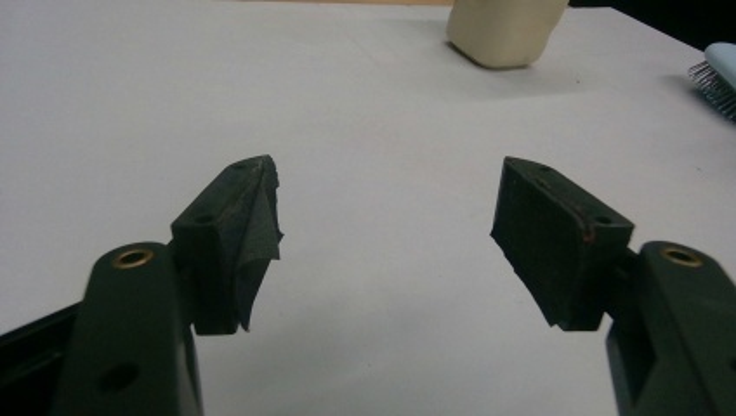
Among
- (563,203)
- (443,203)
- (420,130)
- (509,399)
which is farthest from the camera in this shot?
(420,130)

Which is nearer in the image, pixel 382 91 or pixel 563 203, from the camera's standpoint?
pixel 563 203

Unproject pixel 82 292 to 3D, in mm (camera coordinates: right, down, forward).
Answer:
(-105, 31, 138)

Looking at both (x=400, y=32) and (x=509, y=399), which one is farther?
(x=400, y=32)

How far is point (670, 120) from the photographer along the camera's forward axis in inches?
13.75

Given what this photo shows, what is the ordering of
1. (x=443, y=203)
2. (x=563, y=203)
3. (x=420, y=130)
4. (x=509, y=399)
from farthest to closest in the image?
(x=420, y=130) → (x=443, y=203) → (x=509, y=399) → (x=563, y=203)

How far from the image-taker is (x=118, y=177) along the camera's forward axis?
0.180 metres

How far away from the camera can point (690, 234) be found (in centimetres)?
22.8

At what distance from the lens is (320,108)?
0.846 feet

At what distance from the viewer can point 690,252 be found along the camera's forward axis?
0.071 meters

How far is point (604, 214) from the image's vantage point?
78mm

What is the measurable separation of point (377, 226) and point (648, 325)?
133 mm

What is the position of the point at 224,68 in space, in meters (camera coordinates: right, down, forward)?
(-0.104, -0.103, 0.275)

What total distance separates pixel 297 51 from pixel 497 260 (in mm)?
241

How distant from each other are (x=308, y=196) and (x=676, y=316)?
16.0cm

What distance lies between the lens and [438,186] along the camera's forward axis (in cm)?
21.8

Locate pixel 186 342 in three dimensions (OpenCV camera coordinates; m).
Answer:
(-0.028, 0.021, 0.059)

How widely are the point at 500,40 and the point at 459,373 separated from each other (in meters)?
0.298

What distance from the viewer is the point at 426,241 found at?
7.34 inches

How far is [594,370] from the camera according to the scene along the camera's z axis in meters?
0.152

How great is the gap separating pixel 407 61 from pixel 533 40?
4.77 inches

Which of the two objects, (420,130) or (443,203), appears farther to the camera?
(420,130)

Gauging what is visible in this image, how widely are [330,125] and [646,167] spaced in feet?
0.774
